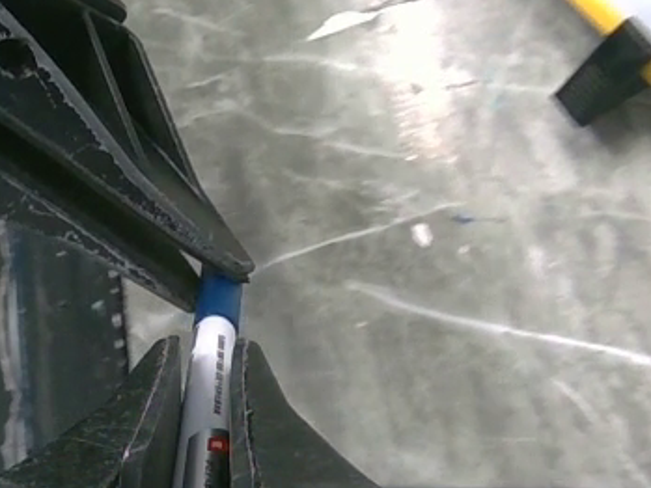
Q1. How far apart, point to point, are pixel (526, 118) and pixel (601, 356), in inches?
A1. That's roughly 3.1 inches.

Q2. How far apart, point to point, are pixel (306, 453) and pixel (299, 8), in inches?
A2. That's roughly 9.2 inches.

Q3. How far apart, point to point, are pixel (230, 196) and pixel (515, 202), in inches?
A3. That's roughly 4.4 inches.

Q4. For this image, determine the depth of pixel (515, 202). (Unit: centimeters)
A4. Close to 24.8 centimeters.

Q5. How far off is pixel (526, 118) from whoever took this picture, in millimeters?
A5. I'd say 250 millimeters.

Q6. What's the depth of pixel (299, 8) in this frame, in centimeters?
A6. Its depth is about 29.1 centimeters.

